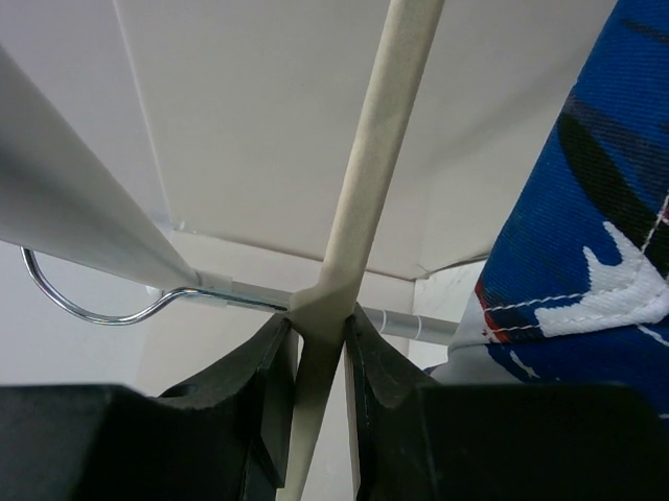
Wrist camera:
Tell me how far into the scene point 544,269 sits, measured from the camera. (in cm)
14.0 cm

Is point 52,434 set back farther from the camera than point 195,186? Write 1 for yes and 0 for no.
0

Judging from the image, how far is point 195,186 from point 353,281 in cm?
63.4 cm

